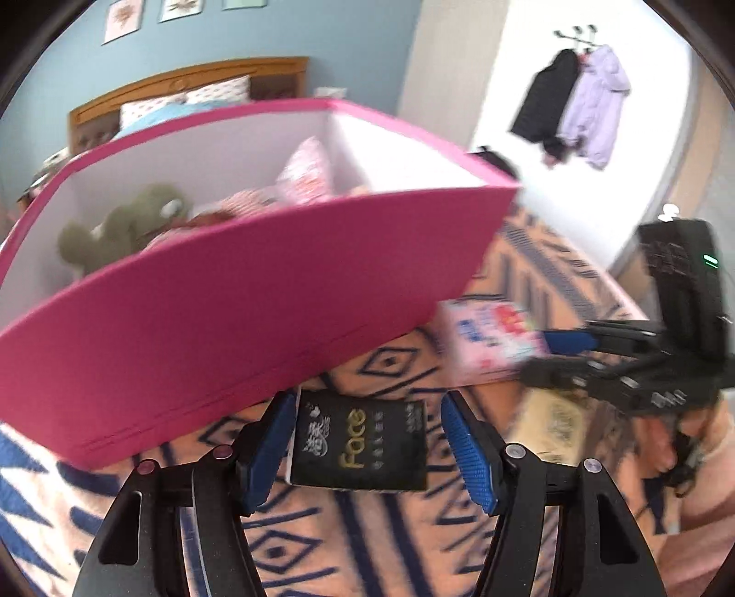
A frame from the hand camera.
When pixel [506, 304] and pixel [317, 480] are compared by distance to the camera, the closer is pixel [317, 480].
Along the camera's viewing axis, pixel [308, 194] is 23.0 centimetres out.
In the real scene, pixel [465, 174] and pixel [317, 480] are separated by 20.3 centimetres, point to point.
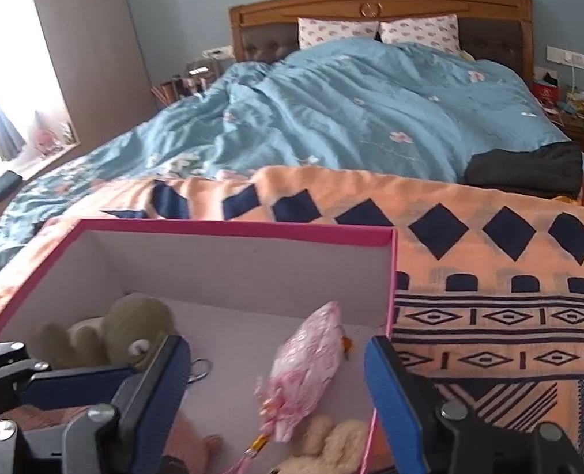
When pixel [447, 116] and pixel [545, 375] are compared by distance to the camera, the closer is pixel [545, 375].
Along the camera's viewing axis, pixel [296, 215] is 41.5 centimetres out.
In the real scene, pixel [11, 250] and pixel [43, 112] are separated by 197.9 centimetres, point to point.
